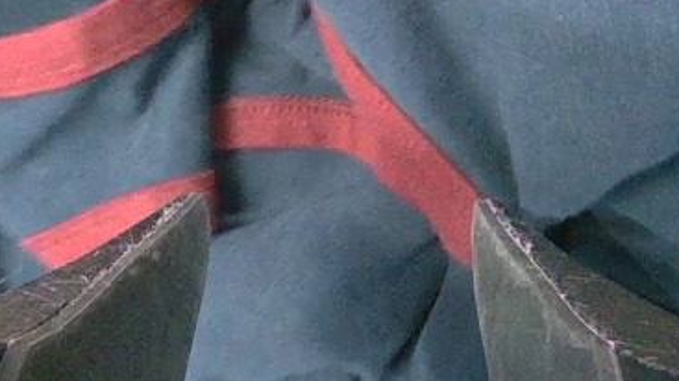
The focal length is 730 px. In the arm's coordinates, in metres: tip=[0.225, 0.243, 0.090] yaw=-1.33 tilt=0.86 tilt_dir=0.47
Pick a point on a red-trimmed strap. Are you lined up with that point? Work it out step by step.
Red-trimmed strap: pixel (65, 243)
Going straight down, the gripper lands at: (385, 192)
Gap right in the image: about -0.091 m
Gap up in the image: about -0.017 m
Image right, in the arm's axes = (cos(yaw), sin(yaw)) = (cos(-1.33), sin(-1.33)) = (0.238, -0.971)
Image up, in the arm's axes = (-sin(yaw), cos(yaw)) = (0.971, 0.238)
Move = gap right * image right + gap up * image up = -0.091 * (0.238, -0.971) + (-0.017) * (0.971, 0.238) = (-0.038, 0.084) m
Goal = tip + move = (0.225, 0.243) + (-0.038, 0.084) = (0.187, 0.327) m
Length of the move = sqrt((-0.038)^2 + 0.084^2) = 0.092 m
Lined up (within 0.02 m)? 0.092 >= 0.02, so no
